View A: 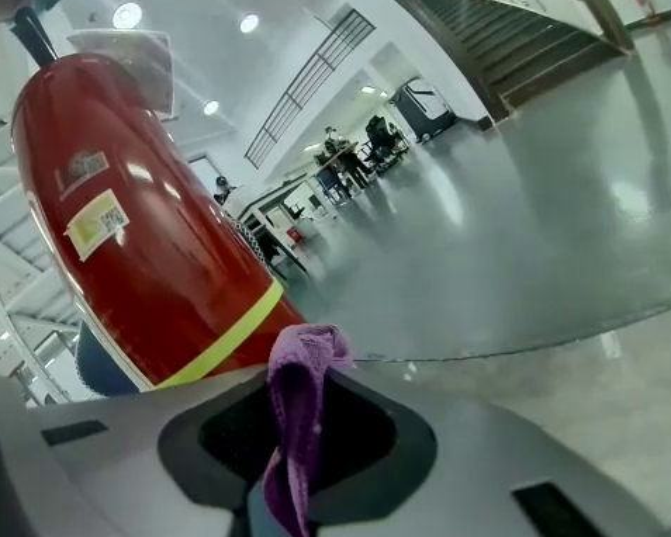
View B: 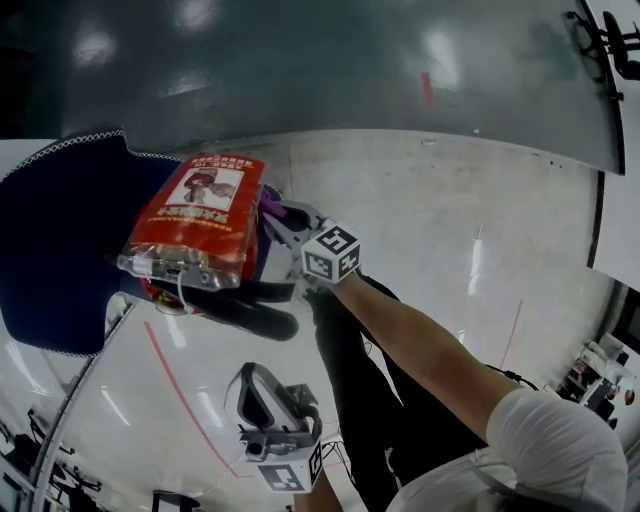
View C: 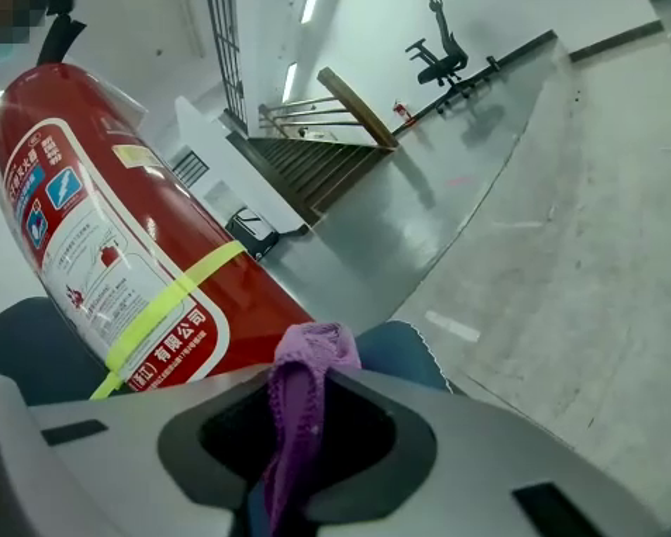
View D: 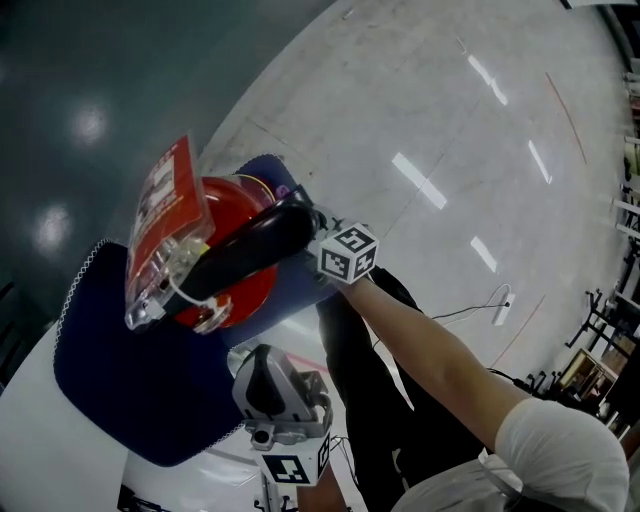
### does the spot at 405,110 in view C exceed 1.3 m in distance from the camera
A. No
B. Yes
B

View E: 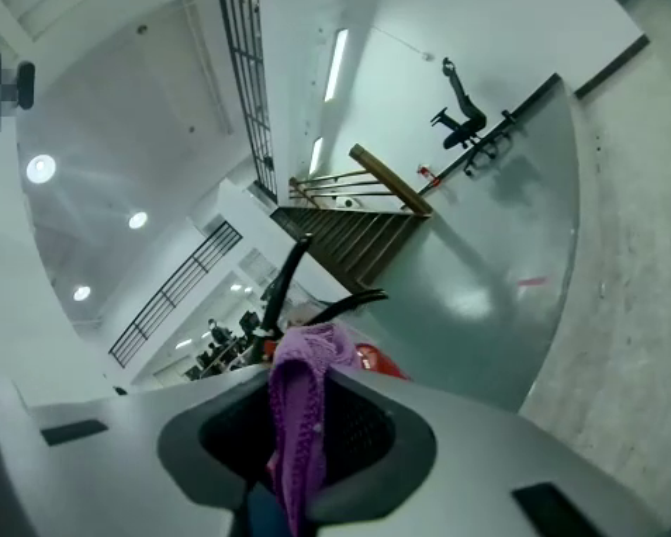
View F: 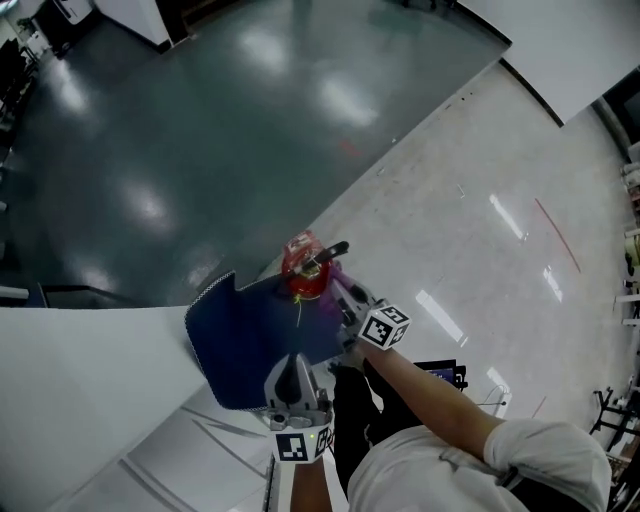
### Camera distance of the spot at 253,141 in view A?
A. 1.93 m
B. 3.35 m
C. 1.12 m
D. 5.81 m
D

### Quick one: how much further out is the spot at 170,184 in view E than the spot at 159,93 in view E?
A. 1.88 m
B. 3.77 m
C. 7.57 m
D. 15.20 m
A

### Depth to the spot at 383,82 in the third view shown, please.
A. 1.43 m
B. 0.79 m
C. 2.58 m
C

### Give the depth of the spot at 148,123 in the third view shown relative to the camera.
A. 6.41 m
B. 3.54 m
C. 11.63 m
B

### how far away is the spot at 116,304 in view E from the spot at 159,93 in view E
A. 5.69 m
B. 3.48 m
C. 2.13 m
A

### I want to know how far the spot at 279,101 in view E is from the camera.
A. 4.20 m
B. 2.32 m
B

